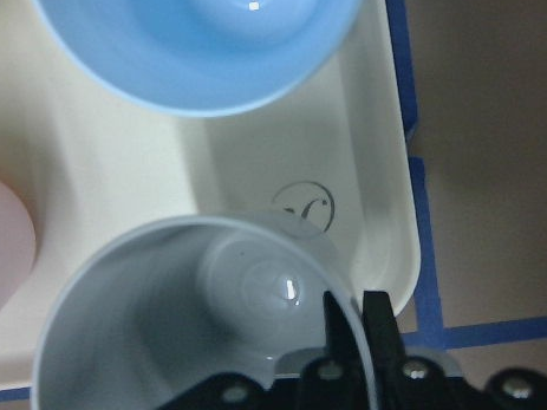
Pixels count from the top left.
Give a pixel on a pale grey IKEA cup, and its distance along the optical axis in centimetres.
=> 156,314, 18 centimeters
